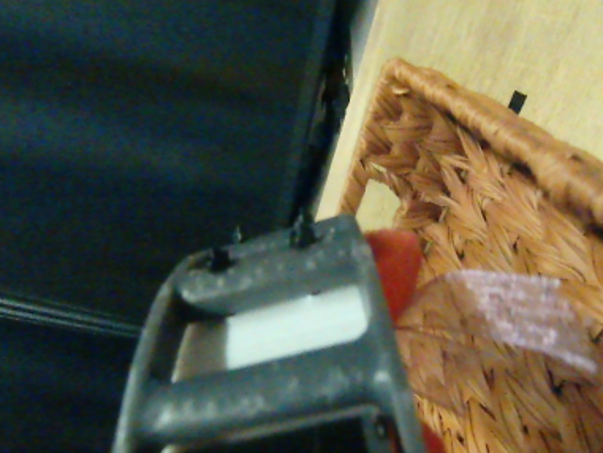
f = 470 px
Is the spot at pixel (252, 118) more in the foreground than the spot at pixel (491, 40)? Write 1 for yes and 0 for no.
0
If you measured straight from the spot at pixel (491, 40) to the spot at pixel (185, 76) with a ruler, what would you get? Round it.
16 inches
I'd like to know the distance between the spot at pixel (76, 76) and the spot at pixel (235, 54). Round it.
8 inches
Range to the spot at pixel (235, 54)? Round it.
23 inches
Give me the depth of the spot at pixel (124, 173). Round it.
24 inches
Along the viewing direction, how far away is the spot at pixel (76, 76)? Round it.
22 inches
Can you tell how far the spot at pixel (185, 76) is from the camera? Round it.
23 inches
